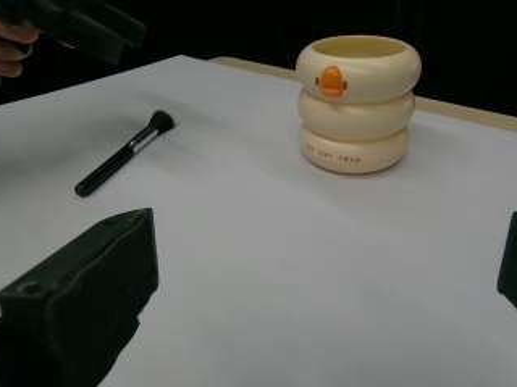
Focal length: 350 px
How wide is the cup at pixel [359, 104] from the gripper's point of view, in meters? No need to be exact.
Roughly 0.10 m.
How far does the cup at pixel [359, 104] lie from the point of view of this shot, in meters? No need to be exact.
Roughly 0.27 m.
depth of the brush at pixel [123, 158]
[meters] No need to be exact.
Roughly 0.34 m.
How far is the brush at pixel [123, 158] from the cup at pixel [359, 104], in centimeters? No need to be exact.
Roughly 23 cm.
